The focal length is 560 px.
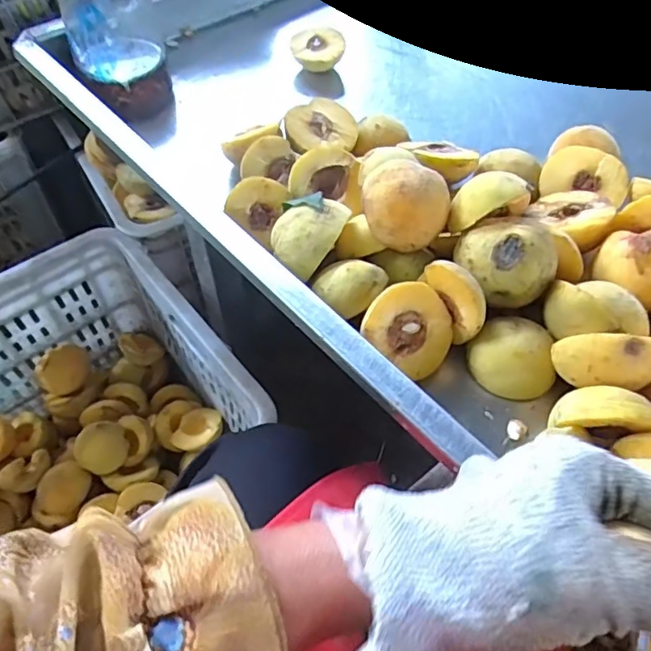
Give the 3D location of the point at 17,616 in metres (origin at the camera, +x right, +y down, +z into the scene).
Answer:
(-0.097, 0.092, 0.176)

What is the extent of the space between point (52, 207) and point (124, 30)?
427mm

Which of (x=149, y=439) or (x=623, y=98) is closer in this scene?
(x=623, y=98)

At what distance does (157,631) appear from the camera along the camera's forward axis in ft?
0.609

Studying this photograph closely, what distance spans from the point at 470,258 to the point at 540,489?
25.0 cm

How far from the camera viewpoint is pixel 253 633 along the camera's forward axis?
185 mm

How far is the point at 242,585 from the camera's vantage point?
0.625ft

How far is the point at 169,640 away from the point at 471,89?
64.0cm

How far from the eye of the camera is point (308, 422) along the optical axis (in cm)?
84.5

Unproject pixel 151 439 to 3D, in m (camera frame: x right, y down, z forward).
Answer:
(-0.227, 0.149, 0.726)

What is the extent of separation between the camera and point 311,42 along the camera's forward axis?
25.38 inches

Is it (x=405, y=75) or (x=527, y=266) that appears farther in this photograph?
(x=405, y=75)

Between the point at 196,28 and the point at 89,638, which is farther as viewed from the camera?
the point at 196,28

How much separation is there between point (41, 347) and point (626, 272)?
2.227ft

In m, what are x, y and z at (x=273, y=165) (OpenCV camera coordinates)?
(-0.047, -0.144, 0.501)

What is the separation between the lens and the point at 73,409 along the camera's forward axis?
74.8cm

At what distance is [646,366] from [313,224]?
24.5 centimetres

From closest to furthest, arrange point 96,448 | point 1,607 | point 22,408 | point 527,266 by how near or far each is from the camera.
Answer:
point 1,607 < point 527,266 < point 96,448 < point 22,408

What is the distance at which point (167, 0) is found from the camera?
66.9 centimetres

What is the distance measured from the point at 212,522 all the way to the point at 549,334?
0.946 ft

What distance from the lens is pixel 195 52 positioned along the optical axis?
0.707 meters

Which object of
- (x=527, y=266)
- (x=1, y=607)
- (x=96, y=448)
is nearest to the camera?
(x=1, y=607)

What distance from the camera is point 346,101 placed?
63.1cm
